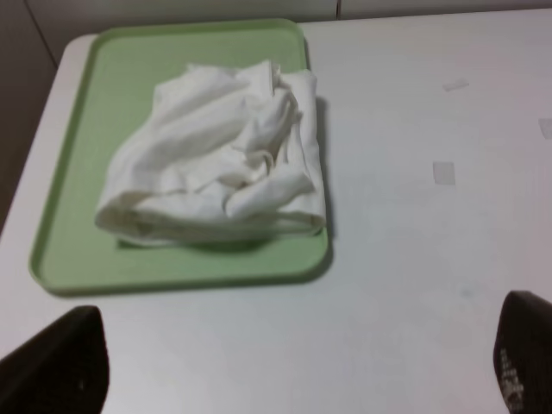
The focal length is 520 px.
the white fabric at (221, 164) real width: 188 mm
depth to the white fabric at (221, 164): 462 mm
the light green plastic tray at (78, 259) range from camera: 476 mm
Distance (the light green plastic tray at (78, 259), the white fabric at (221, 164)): 156 mm
